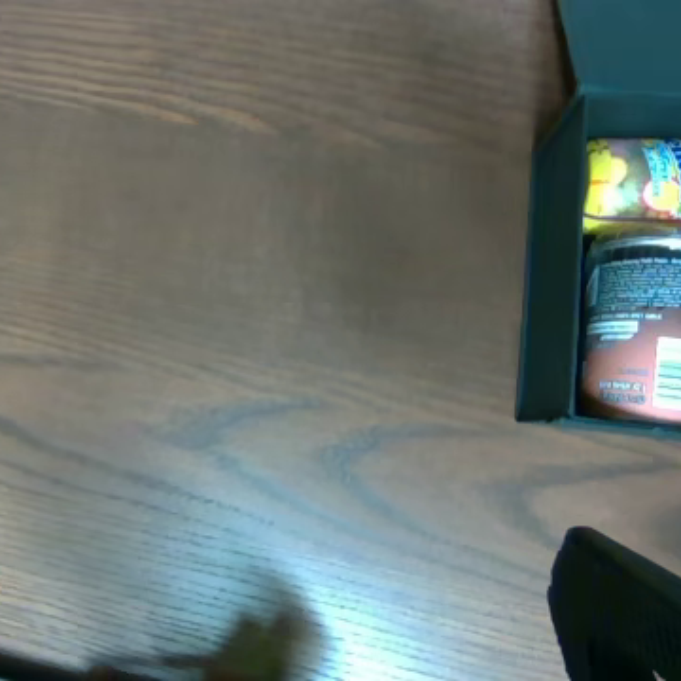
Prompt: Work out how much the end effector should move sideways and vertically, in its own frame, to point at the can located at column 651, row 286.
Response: 210 mm to the right, 47 mm down

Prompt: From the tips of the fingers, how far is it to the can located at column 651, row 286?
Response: 322 mm

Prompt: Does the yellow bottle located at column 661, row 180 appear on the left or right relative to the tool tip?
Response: right

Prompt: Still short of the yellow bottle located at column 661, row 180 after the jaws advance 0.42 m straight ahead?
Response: no

